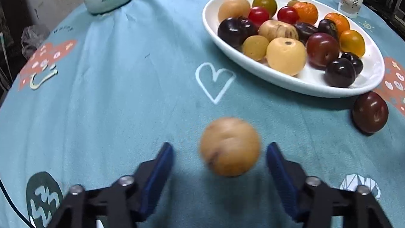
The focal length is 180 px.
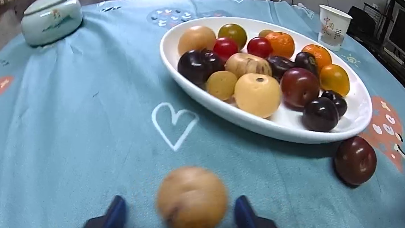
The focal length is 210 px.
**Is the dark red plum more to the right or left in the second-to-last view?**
right

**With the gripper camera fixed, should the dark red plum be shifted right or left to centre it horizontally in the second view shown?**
left

